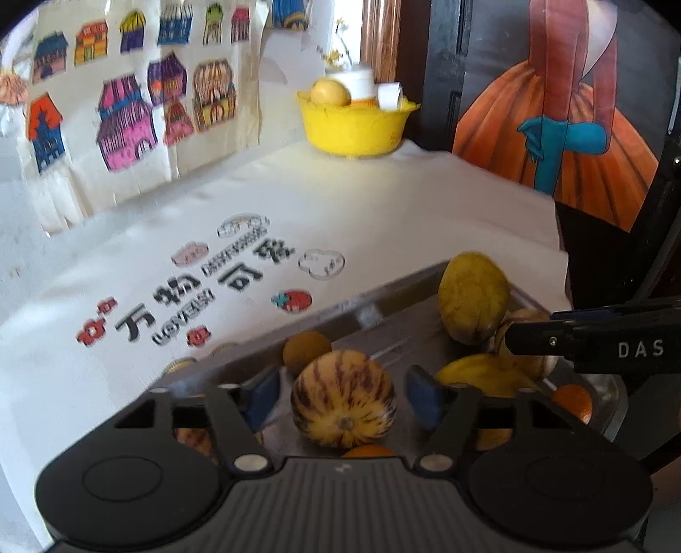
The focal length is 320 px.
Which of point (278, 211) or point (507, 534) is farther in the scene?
point (278, 211)

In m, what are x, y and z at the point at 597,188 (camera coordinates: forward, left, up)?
(0.610, -0.684, 0.288)

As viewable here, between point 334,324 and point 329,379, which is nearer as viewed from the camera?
point 329,379

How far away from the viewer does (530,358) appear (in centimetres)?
17.1

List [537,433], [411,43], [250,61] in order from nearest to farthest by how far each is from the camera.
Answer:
[537,433]
[250,61]
[411,43]

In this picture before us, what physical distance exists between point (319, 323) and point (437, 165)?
1.387 feet

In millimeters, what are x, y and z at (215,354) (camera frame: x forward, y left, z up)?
(187, 81, -37)

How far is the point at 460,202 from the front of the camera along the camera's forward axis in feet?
1.321

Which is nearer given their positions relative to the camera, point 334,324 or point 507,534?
point 507,534

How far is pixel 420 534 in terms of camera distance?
0.132 ft

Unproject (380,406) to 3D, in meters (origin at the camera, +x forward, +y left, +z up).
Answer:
(0.128, -0.016, -0.047)

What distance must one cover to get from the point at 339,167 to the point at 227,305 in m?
0.316

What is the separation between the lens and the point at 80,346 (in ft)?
0.628

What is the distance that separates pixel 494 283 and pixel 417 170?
0.340 meters

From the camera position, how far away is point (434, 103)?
26.95 inches

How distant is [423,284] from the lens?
252 mm

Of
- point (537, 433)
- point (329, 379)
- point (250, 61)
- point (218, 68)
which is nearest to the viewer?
point (537, 433)

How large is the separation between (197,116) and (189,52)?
95 millimetres

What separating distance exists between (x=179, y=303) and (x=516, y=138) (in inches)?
32.18

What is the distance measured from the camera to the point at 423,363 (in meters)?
0.206

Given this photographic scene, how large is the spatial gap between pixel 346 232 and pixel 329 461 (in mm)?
285

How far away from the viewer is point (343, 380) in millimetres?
130

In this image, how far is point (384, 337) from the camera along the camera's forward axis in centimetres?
22.2
